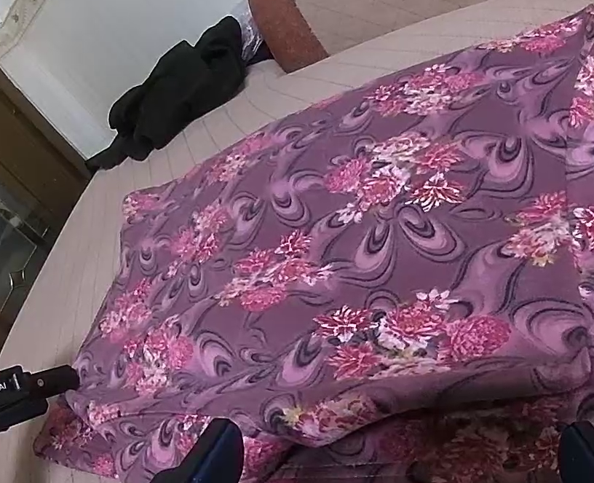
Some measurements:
Tell me if pixel (288,201) is farther away than pixel (589,427). (yes/no)

Yes

How much distance separates the camera from pixel (476,138) (millimetres)? Leave out the unit.

211

Please determine how far apart pixel (589,427) and pixel (166,150) are. In millimetres, please. Leave out the unit.

641

Estimate the camera's range to pixel (290,385). In millimetres, please. Leave out the unit.

176

What's the camera's distance to pixel (568,332) (millimetres)? Leave out the unit.

126

What's the depth to pixel (166,150) (millimetres)? Leave out the unit.

638

Could you estimate how far pixel (589,136) is from the camera (millimetres)? Leave out the unit.

174

